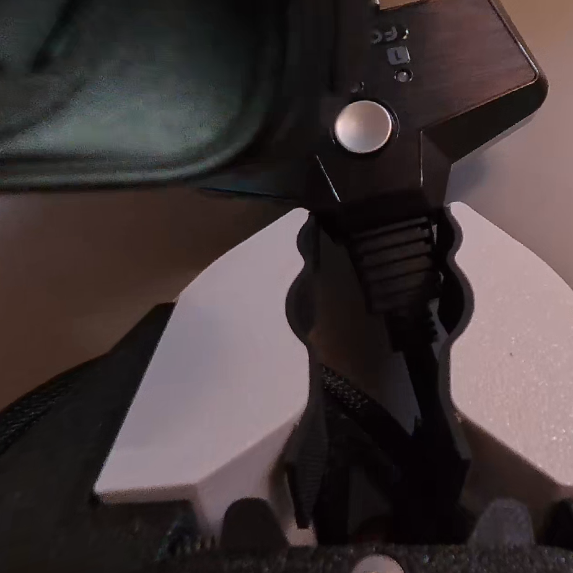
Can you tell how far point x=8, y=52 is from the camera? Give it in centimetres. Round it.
5 cm
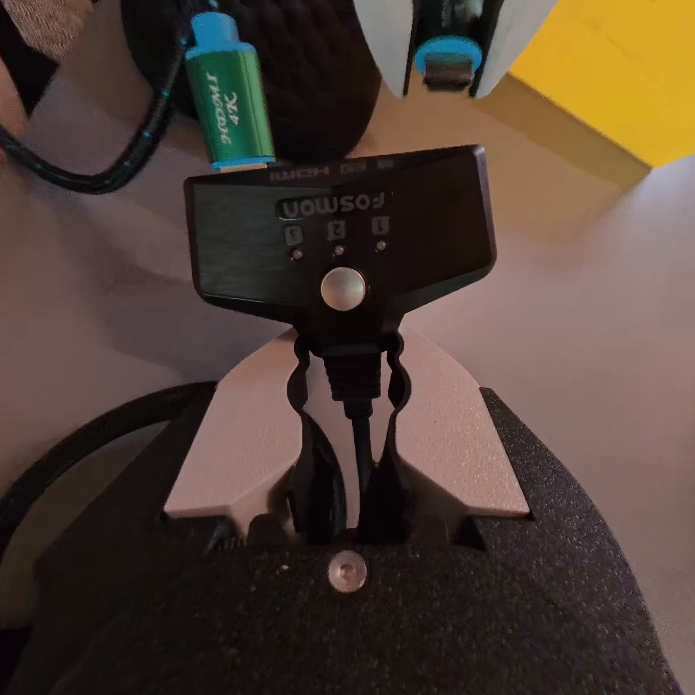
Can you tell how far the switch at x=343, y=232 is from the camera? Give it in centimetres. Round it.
10 cm
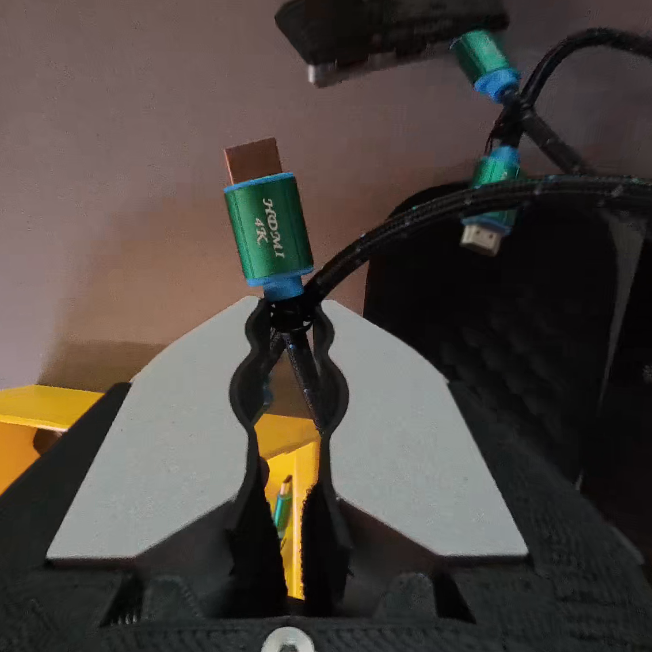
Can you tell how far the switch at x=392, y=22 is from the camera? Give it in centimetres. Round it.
20 cm
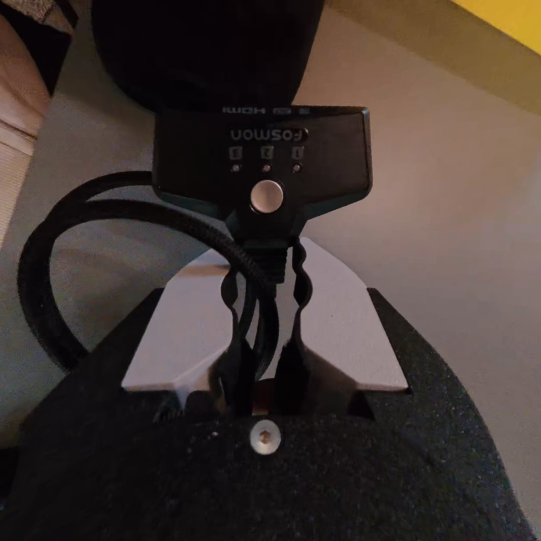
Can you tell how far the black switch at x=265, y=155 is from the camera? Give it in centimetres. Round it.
11 cm
